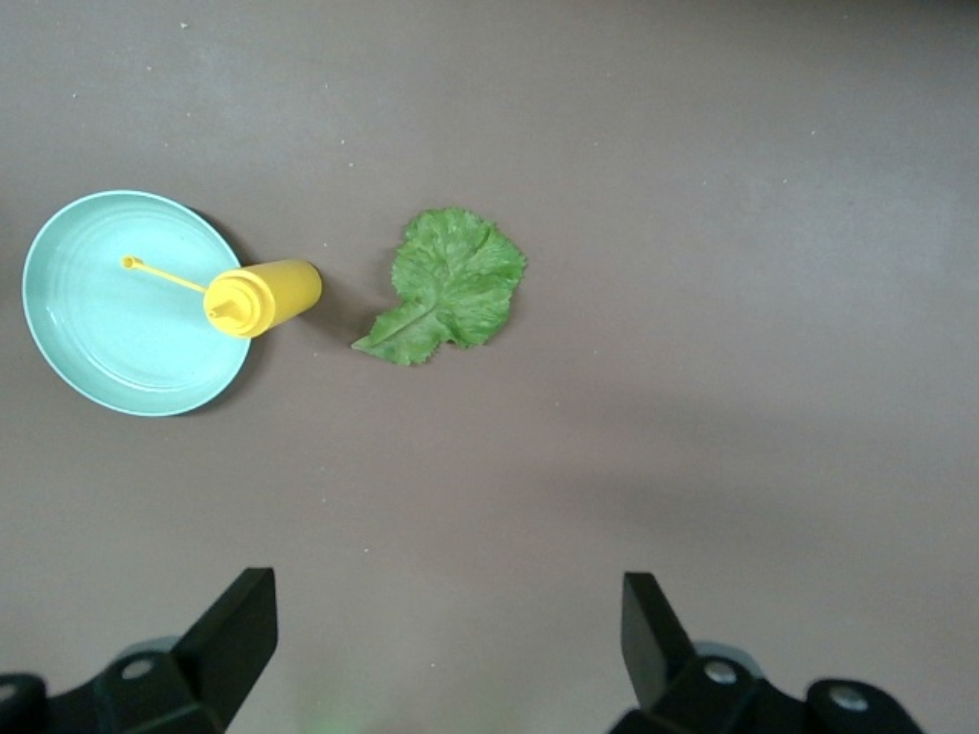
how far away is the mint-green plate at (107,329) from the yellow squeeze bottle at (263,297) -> roughly 23.8 centimetres
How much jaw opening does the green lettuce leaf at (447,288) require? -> roughly 11.2 centimetres
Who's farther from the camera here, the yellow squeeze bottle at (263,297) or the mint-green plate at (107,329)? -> the mint-green plate
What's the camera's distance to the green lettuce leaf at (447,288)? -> roughly 53.2 centimetres
